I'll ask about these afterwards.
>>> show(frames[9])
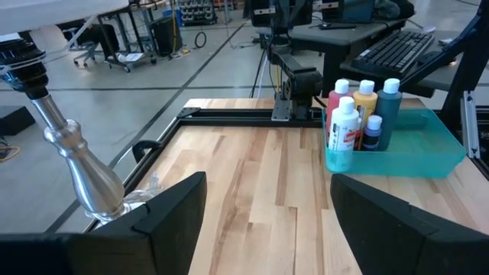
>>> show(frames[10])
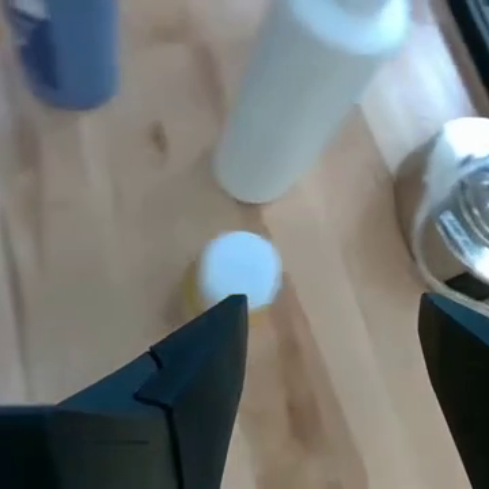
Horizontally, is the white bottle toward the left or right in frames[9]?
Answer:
right
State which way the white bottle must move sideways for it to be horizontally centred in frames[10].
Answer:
left
